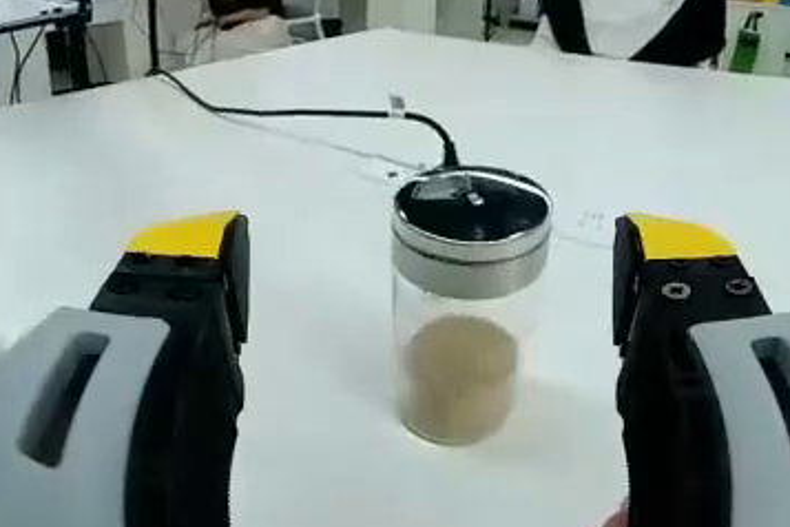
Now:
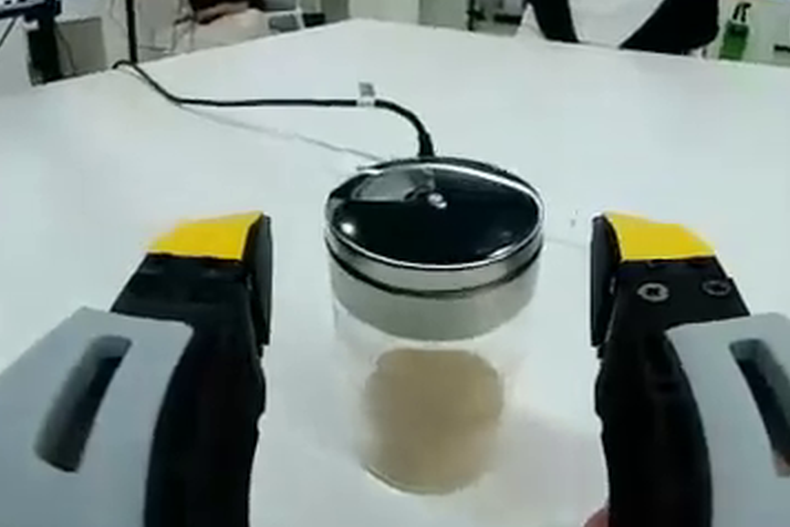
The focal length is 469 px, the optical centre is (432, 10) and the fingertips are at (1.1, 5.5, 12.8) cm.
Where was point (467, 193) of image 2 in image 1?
[494, 193]
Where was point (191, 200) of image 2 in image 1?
[211, 202]
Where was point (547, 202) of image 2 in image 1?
[555, 200]
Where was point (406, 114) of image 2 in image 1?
[434, 125]
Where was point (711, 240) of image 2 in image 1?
[732, 239]
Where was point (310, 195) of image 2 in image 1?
[345, 200]
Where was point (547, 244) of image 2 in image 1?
[556, 237]
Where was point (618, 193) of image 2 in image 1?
[628, 197]
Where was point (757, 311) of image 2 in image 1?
[779, 309]
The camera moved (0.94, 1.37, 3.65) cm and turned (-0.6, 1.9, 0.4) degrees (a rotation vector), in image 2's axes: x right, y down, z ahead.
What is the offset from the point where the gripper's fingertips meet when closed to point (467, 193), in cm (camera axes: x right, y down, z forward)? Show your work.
Same point in image 1: (494, 193)
Lens distortion: too large to triangulate
Depth ~ 11.0 cm
Right of the camera ~ 0.9 cm
Down from the camera ~ 4.6 cm
From the fingertips = (right, down, depth) - fingertips = (0.9, 4.6, 11.0) - (1.1, 5.5, 12.8) = (-0.2, -0.9, -1.8) cm
Between the fingers? yes
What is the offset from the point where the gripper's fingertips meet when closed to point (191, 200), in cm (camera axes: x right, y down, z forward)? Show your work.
Same point in image 1: (211, 202)
Lens distortion: too large to triangulate
Depth ~ 29.3 cm
Right of the camera ~ -17.8 cm
Down from the camera ~ 14.1 cm
From the fingertips = (right, down, depth) - fingertips = (-17.8, 14.1, 29.3) - (1.1, 5.5, 12.8) = (-18.9, 8.6, 16.5) cm
Between the fingers? no
